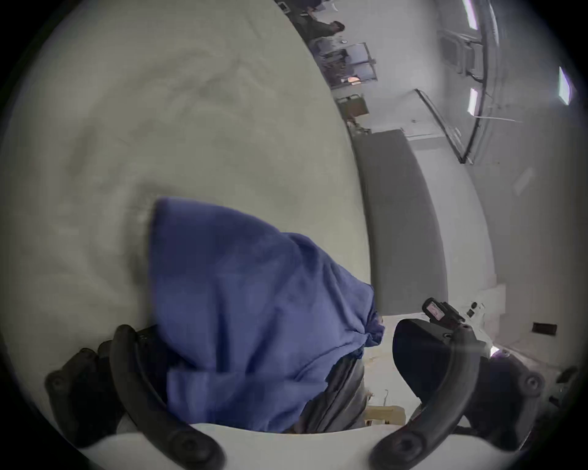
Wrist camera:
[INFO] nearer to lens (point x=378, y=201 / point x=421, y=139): Point x=378, y=201
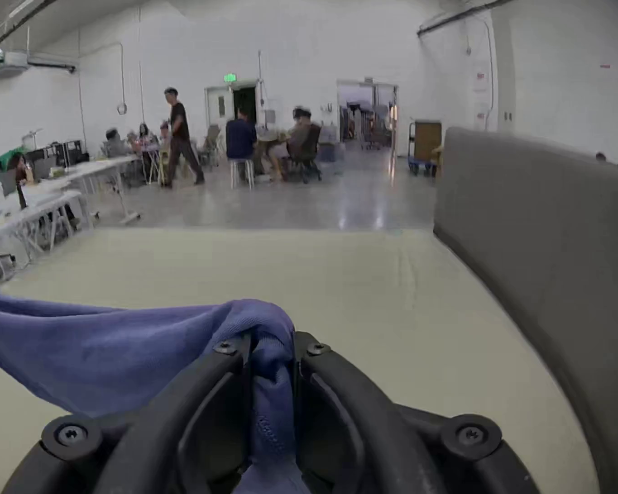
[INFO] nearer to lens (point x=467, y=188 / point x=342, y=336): Point x=342, y=336
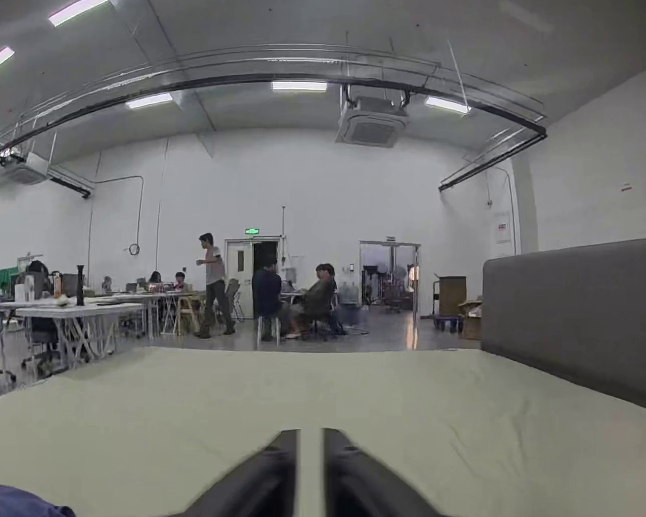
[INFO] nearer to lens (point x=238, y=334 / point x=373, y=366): Point x=373, y=366
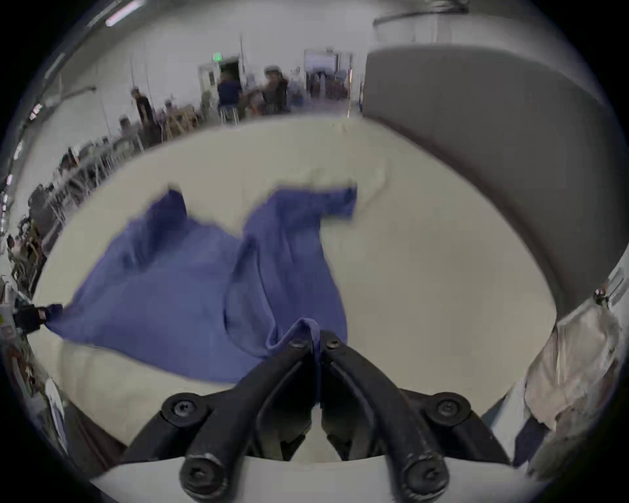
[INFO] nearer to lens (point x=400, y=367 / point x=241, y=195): Point x=400, y=367
